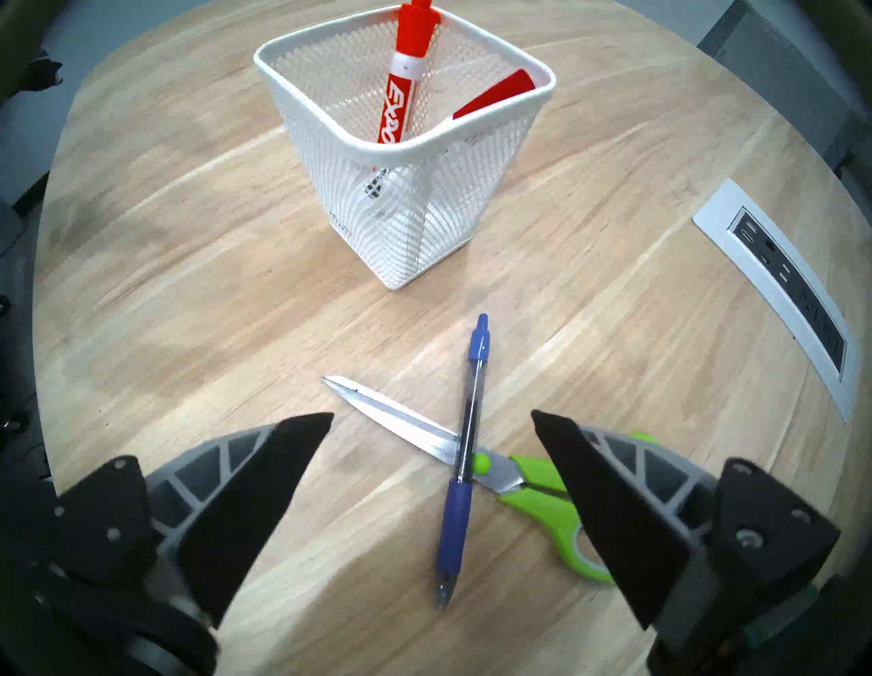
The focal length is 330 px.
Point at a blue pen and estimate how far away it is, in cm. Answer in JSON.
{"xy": [455, 517], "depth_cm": 13.9}
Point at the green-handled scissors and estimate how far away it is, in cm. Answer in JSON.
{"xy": [516, 477], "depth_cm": 15.6}
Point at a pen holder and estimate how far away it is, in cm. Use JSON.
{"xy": [407, 202], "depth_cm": 12.1}
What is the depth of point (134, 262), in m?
0.194
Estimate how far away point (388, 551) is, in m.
0.145
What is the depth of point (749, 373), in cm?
19.8
